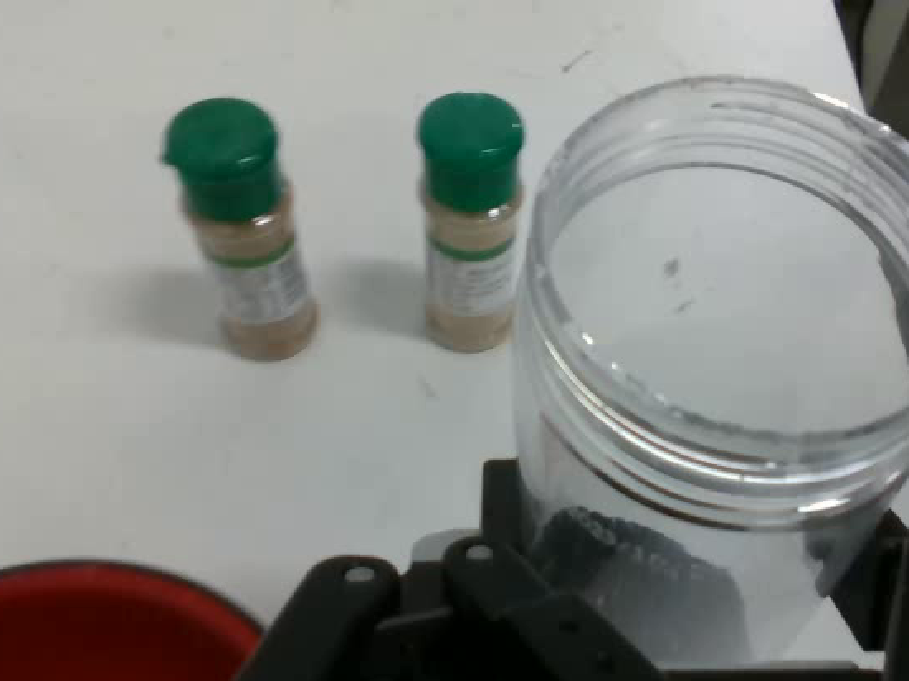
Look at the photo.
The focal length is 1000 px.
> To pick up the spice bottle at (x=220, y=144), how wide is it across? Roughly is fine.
approx. 3 centimeters
